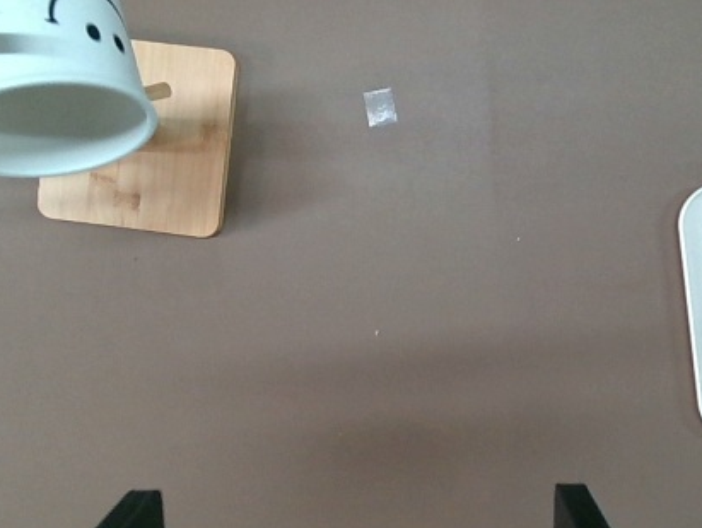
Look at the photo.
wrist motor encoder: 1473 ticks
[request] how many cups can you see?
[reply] there is one cup.
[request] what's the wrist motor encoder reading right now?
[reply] the wrist motor encoder reads 1473 ticks.
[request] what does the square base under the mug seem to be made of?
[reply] light-coloured wood
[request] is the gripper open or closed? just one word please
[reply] open
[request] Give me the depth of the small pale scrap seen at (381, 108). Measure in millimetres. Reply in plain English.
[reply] Maybe 554mm.
